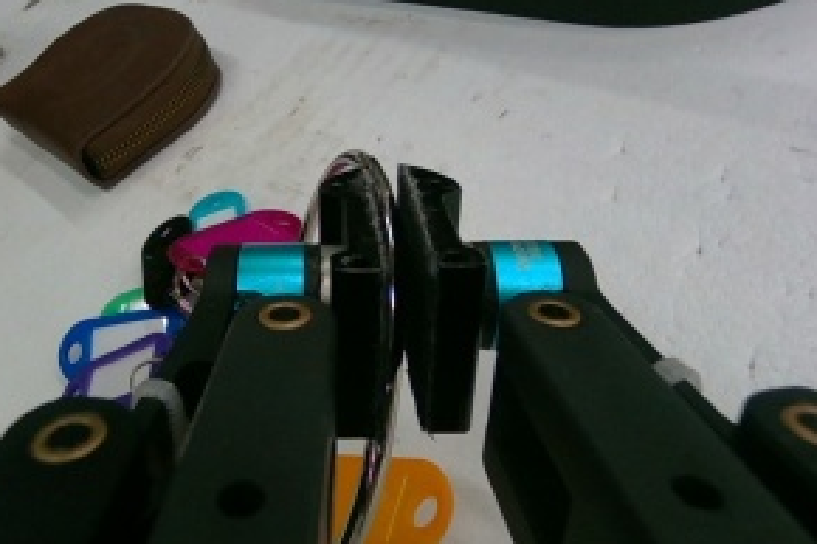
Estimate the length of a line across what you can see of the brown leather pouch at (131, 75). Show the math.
Real size ≈ 8.2 cm
Endpoints: (47, 147), (191, 25)
Size in the image = sqrt((191 - 47)^2 + (147 - 25)^2) = 189 px
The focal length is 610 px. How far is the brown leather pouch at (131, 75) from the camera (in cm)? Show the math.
Depth = focal length * real size / size in the image = 610 * 8.2 / 189 = 26.5 cm
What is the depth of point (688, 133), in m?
0.182
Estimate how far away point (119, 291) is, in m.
0.219
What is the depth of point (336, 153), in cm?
22.8
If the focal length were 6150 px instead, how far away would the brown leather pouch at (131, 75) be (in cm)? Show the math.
Depth = focal length * real size / size in the image = 6150 * 8.2 / 189 = 266.8 cm
